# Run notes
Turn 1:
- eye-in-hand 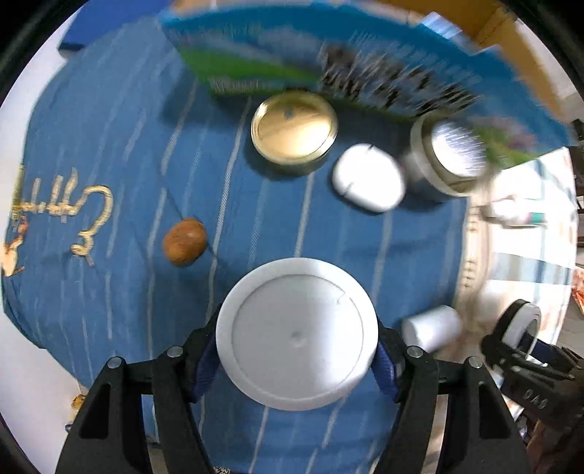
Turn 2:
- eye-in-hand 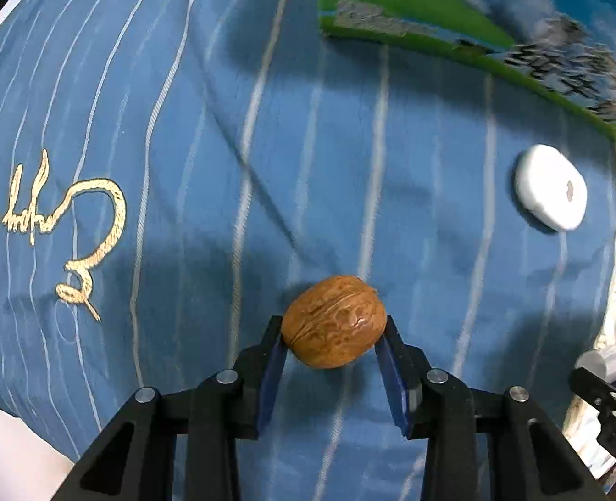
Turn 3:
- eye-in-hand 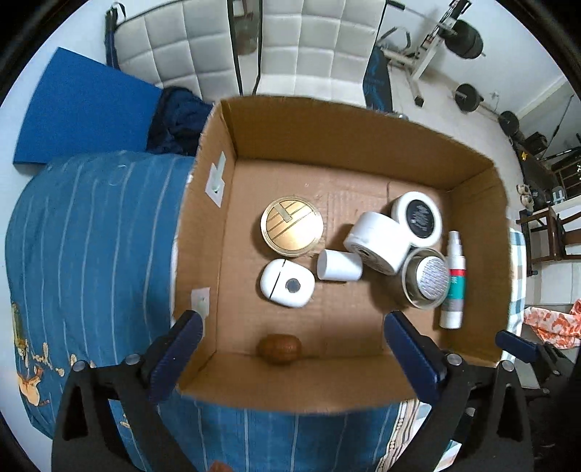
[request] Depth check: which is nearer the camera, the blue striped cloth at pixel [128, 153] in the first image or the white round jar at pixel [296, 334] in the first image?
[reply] The white round jar
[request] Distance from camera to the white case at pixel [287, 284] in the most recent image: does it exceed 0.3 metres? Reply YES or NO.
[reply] NO
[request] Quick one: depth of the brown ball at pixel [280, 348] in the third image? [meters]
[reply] Approximately 0.210 metres
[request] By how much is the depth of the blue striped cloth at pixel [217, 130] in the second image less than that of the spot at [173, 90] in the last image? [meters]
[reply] 0.390 metres
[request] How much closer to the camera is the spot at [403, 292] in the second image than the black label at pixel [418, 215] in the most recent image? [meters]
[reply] 0.124 metres
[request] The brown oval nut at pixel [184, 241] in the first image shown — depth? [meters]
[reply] Approximately 0.190 metres
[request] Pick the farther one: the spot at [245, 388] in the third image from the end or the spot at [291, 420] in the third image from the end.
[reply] The spot at [291, 420] in the third image from the end
